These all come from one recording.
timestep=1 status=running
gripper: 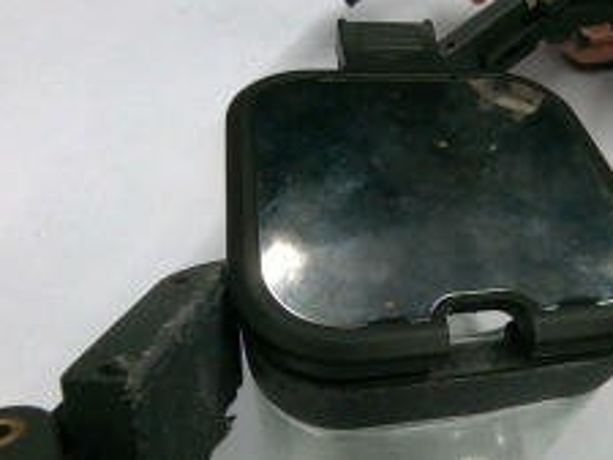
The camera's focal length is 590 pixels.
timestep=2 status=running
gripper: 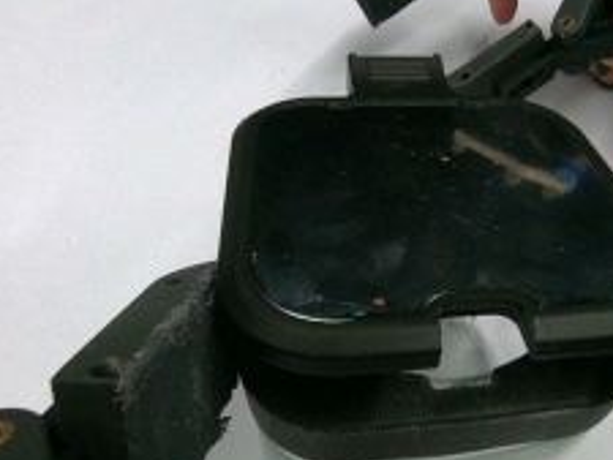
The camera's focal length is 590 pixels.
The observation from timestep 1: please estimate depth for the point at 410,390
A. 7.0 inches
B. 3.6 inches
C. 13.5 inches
B.
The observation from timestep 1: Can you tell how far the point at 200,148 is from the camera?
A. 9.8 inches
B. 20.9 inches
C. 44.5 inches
A.
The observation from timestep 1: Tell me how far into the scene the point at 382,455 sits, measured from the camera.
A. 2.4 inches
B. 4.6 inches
B.
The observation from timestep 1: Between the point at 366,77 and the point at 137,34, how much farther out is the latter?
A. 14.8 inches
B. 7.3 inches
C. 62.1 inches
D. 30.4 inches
B.
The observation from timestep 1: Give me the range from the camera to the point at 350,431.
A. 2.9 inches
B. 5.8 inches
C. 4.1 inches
C.
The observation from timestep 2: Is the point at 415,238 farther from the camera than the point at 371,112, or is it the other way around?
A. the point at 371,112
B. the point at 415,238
A.
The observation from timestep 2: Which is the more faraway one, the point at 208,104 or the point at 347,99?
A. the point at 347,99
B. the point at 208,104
B.
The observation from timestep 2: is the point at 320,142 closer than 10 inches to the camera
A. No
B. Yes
B.
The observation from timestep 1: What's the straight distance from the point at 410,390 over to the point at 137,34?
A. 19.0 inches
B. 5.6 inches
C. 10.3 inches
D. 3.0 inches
C.
